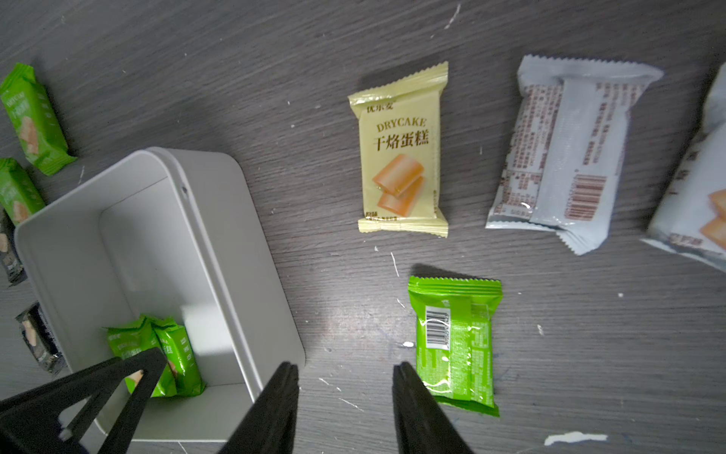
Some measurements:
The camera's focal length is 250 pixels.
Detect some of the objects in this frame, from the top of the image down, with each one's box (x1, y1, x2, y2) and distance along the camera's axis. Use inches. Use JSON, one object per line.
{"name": "white snack packet", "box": [486, 55, 663, 255], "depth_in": 5.0}
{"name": "yellow snack packet", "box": [349, 62, 448, 237], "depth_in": 5.7}
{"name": "white plastic bin", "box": [16, 148, 305, 441], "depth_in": 8.9}
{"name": "green snack packet", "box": [408, 277, 503, 417], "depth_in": 6.3}

